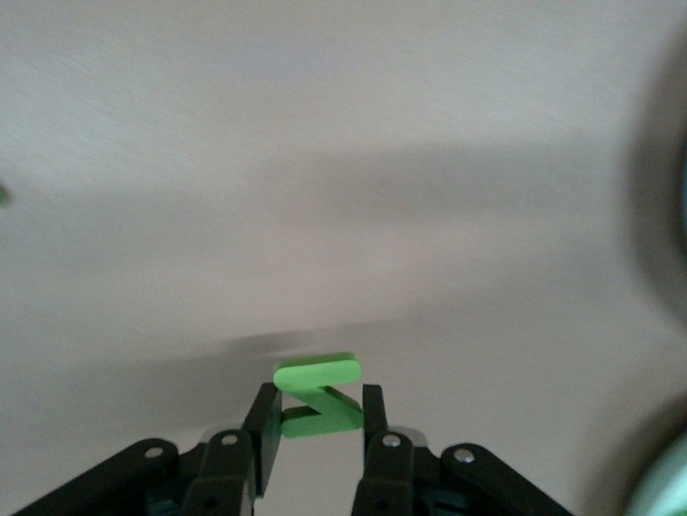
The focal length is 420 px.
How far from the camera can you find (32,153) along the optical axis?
159 millimetres

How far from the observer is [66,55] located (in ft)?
0.501

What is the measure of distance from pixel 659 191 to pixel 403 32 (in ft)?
0.460

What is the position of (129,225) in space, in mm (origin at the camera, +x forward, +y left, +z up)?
(170, 89, 15)

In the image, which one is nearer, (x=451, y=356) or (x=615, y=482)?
(x=451, y=356)

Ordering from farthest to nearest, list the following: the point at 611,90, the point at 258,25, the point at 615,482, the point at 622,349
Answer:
the point at 615,482 → the point at 622,349 → the point at 611,90 → the point at 258,25

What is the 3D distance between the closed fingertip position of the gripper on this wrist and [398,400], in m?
0.054

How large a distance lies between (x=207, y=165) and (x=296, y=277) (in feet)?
0.195

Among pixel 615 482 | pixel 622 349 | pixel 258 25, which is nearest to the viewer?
pixel 258 25

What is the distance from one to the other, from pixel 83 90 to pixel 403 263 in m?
0.145

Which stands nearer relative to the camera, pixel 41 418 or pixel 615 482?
pixel 41 418

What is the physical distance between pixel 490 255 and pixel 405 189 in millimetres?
51

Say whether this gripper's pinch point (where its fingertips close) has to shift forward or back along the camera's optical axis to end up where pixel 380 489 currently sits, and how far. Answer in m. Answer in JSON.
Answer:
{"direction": "back", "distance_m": 0.075}

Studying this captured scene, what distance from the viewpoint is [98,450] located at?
19.3 centimetres

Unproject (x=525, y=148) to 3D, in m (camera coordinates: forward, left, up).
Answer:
(0.181, -0.078, 0.050)

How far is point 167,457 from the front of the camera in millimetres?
107

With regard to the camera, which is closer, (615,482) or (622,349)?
(622,349)

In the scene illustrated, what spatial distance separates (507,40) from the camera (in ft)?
0.554

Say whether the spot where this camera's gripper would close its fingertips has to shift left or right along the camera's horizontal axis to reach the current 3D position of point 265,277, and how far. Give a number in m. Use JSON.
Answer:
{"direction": "left", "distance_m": 0.025}

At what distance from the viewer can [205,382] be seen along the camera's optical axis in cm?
19.1

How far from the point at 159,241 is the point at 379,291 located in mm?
97

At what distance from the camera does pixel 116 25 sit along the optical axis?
15.2 centimetres

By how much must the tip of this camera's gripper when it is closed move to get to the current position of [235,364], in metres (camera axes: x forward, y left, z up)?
(0.026, 0.041, 0.015)

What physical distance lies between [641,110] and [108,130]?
8.84 inches

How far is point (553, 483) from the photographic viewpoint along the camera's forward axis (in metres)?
0.229

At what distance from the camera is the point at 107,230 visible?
16.9cm

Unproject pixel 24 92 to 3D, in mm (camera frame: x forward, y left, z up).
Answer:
(154, 120, 63)
